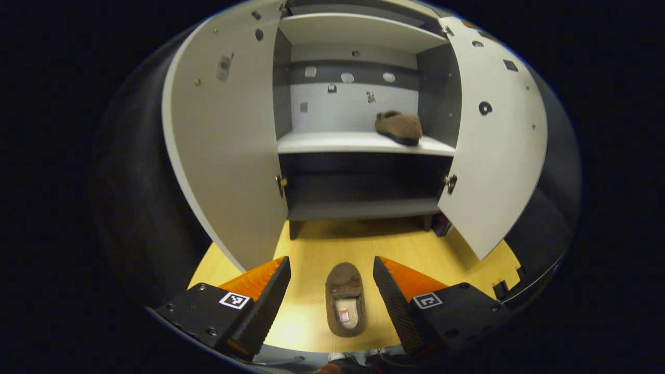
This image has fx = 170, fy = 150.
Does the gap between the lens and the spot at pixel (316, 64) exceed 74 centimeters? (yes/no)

No

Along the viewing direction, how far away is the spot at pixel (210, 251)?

44.4 centimeters from the camera.

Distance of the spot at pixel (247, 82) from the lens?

Approximately 17.7 centimeters.

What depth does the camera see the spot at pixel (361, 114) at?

About 55.6 centimeters.

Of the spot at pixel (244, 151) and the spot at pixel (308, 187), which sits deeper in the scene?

I'd go with the spot at pixel (308, 187).

